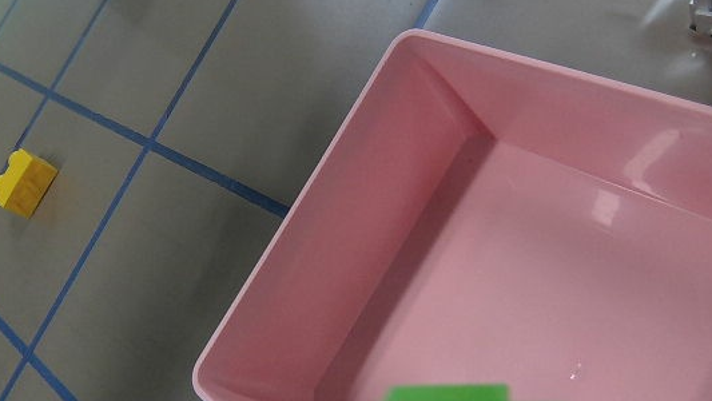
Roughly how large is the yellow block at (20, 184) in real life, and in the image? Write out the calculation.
Real size ~ 6.5 cm
Edge pixels: (6, 209), (37, 157)
Size in the image = sqrt((37 - 6)**2 + (209 - 157)**2) = 61 px
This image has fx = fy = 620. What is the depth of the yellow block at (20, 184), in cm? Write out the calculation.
Depth = focal length * real size / size in the image = 620 * 6.5 / 61 = 66.1 cm
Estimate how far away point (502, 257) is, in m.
0.394
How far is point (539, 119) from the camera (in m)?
0.358
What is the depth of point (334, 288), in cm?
40.4
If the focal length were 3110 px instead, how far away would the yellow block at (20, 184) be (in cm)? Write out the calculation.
Depth = focal length * real size / size in the image = 3110 * 6.5 / 61 = 331.4 cm
